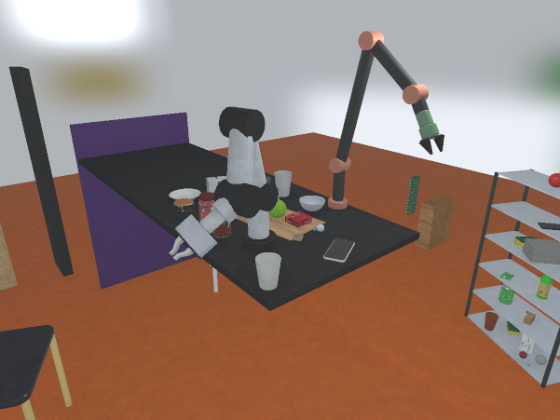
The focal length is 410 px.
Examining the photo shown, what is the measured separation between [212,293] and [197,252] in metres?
1.79

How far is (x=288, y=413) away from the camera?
1.95 m

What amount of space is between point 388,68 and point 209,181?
0.81 meters

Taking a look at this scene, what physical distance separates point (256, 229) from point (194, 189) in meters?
0.65

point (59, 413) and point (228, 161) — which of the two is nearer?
point (228, 161)

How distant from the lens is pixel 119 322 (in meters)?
2.58

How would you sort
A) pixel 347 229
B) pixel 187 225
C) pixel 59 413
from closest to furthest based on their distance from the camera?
pixel 187 225 < pixel 347 229 < pixel 59 413

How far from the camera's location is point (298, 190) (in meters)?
2.06

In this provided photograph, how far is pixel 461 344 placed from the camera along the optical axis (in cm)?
239.9

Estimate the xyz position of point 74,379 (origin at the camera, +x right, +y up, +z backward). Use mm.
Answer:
(-1073, -883, -2151)

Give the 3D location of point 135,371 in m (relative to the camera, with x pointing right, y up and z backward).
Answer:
(-0.773, -0.862, -2.204)

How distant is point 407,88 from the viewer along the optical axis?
145.2 centimetres

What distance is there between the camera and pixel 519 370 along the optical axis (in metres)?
2.21

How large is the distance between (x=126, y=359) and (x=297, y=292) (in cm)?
150.0

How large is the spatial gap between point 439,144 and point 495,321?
1.54 meters

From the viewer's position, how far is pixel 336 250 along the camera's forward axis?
1456 mm

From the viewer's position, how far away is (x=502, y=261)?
2.52 metres

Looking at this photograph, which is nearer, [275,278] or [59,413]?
[275,278]

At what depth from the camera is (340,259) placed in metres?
1.39

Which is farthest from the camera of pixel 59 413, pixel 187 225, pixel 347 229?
pixel 59 413

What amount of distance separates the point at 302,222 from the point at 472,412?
1.28 meters

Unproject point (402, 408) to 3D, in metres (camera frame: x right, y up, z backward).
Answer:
(0.594, -0.960, -1.979)
